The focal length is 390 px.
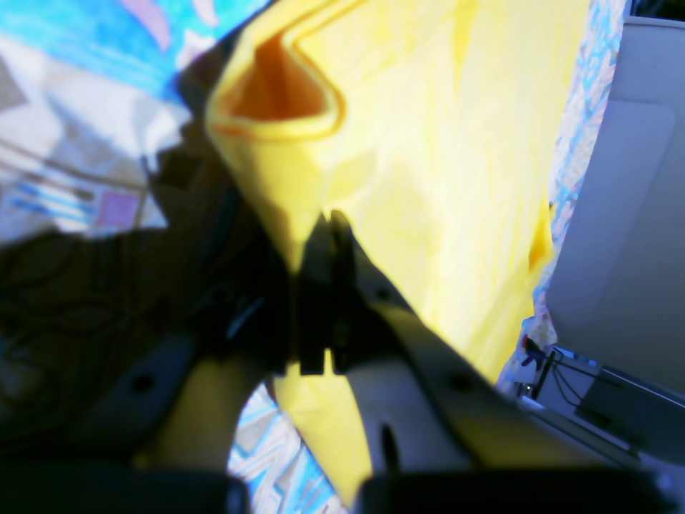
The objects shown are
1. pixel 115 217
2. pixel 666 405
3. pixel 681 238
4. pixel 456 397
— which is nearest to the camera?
pixel 456 397

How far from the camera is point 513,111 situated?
277 millimetres

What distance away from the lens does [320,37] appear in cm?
10.8

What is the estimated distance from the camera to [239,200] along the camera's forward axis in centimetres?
10.4

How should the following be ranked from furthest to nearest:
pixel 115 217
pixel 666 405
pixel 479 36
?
1. pixel 666 405
2. pixel 479 36
3. pixel 115 217

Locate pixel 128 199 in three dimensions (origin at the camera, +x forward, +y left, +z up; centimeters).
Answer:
(8.4, 4.9, 1.3)

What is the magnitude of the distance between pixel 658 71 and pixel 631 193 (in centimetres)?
20.0

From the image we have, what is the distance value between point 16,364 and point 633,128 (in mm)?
841

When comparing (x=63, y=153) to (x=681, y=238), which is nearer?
(x=63, y=153)

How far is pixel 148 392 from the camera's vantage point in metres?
0.059

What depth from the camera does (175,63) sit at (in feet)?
0.275

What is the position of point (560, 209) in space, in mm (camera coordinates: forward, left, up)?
(681, -363, 79)

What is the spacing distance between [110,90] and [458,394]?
0.086 metres

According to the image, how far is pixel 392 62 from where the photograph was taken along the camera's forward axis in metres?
0.140

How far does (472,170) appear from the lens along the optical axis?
0.822 ft

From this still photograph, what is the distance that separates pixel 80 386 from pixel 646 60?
0.815 metres

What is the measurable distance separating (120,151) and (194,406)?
5.5 centimetres

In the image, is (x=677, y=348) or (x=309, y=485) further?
(x=677, y=348)

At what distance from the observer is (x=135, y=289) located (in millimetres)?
92

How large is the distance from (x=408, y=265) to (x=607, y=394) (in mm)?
1199

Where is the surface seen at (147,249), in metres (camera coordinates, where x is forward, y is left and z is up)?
(0.091, 0.048, 0.002)

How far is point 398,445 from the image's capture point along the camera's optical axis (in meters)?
0.076

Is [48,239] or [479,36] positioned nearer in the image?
[48,239]
